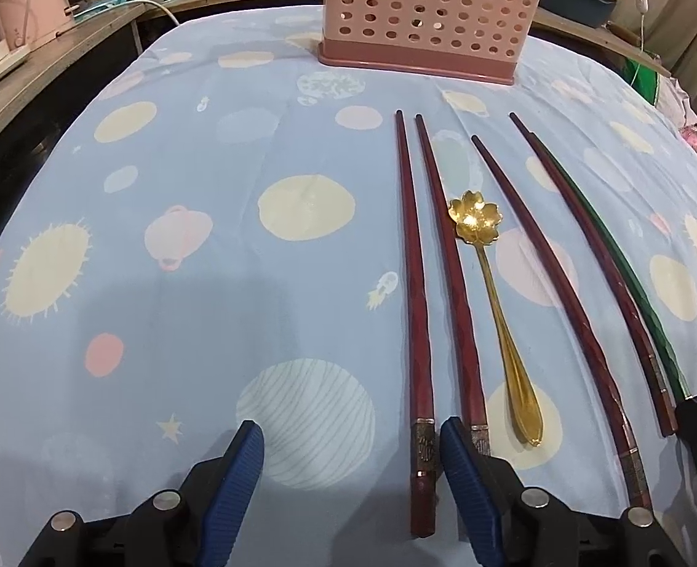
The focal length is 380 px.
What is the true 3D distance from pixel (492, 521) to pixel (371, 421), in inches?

approx 2.5 in

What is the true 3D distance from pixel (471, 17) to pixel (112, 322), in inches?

approx 13.2 in

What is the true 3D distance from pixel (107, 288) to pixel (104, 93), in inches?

approx 9.8 in

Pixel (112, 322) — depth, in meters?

Maybe 0.139 m.

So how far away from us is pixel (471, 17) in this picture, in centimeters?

Roughly 24.9 cm from the viewpoint.

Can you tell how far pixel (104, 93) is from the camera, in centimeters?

27.0 cm or so.

